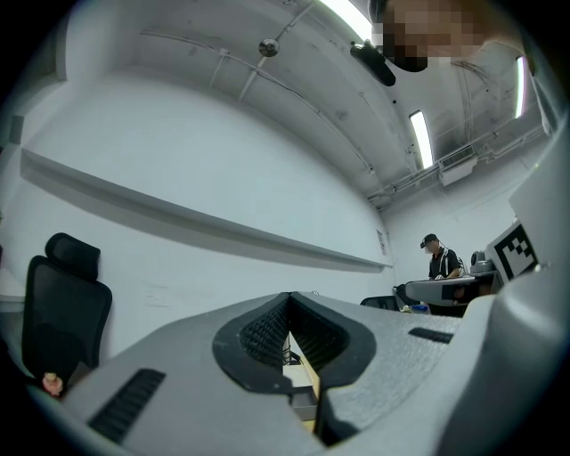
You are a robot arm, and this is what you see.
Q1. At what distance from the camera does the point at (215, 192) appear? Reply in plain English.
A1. Looks like 0.764 metres.

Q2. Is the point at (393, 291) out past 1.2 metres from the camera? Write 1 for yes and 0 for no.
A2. 1

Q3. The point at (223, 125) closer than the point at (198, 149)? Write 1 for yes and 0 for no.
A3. 0

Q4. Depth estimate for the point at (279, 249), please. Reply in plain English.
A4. It's about 1.114 metres away.

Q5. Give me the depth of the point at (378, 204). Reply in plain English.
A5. Estimated at 3.278 metres.

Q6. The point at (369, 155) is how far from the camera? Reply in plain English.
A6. It's roughly 2.243 metres from the lens.

